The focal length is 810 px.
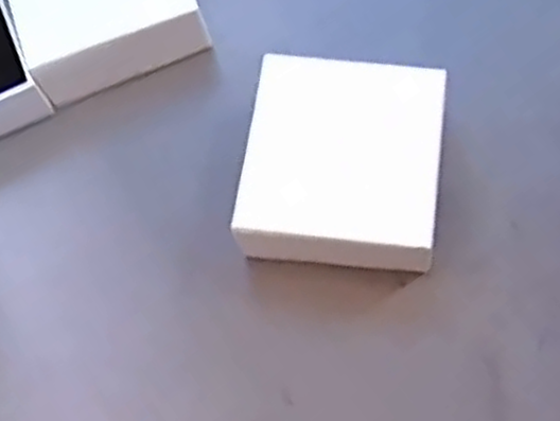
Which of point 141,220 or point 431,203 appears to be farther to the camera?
point 141,220

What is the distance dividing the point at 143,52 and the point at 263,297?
15.2cm

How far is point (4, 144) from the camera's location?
435mm

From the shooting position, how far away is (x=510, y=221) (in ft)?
1.282

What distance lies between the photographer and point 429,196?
36.1 cm

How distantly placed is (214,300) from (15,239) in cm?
10.9

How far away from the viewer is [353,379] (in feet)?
1.203

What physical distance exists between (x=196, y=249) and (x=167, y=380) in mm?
63

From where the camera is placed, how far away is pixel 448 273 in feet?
1.244

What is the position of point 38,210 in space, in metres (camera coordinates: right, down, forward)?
(-0.121, -0.001, 0.422)

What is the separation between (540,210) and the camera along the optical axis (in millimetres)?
395

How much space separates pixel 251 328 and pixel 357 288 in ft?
0.173

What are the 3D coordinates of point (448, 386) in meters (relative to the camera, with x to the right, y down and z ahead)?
(0.076, 0.079, 0.363)

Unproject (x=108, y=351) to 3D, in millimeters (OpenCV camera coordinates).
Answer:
(-79, 65, 388)

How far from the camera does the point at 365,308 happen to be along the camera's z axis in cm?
38.1

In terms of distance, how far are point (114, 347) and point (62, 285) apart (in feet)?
0.139

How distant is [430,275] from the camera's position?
1.250 ft

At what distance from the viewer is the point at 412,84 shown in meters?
0.380

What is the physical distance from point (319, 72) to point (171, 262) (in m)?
0.117
